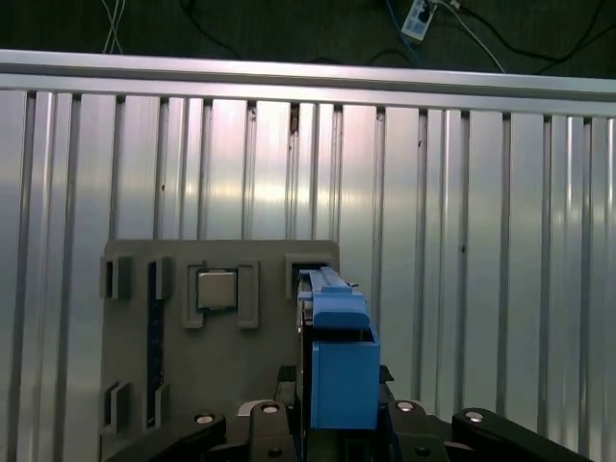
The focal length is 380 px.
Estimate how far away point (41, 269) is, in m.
0.339
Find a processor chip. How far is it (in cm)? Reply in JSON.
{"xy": [217, 289], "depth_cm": 32.6}
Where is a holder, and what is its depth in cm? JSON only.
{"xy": [240, 375], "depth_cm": 33.3}
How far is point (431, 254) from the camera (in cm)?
35.1
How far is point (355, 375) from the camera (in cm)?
11.3
